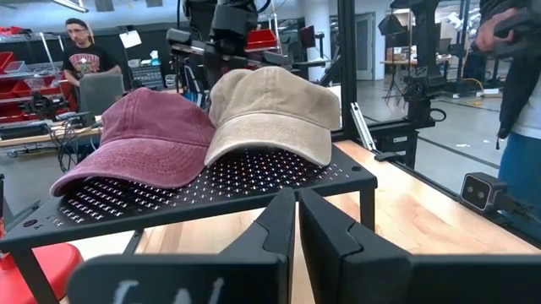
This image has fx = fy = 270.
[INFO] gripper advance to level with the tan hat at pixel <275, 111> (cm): 21.2
